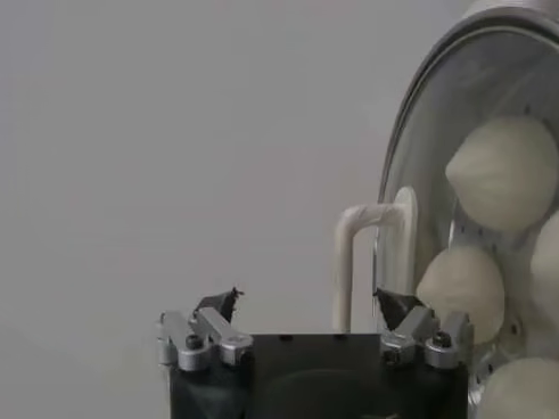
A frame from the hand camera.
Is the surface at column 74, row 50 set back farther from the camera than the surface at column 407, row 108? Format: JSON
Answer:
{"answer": true}
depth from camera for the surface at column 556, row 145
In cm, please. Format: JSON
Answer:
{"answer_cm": 22.1}
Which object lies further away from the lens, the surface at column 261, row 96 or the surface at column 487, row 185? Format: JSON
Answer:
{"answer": "surface at column 261, row 96"}
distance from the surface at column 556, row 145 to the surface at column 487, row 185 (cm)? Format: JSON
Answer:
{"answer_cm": 4.3}
